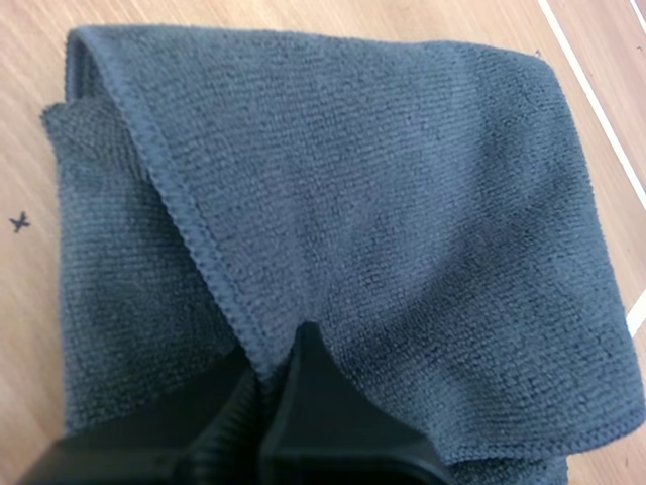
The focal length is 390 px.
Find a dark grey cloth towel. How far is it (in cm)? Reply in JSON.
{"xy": [405, 202], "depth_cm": 13.4}
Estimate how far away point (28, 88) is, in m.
0.114
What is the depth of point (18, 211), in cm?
10.7
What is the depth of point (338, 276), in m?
0.123
